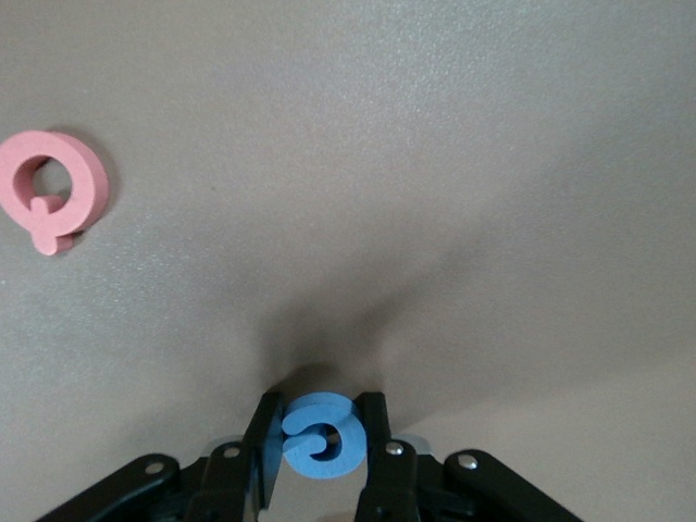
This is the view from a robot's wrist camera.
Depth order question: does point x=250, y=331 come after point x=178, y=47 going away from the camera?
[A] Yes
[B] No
A
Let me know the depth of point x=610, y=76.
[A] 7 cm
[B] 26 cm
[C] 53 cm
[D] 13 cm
D
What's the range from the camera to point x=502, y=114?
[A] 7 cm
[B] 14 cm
B
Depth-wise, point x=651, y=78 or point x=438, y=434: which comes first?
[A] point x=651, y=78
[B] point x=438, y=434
A
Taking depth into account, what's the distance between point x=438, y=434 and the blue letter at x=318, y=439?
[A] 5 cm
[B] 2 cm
A
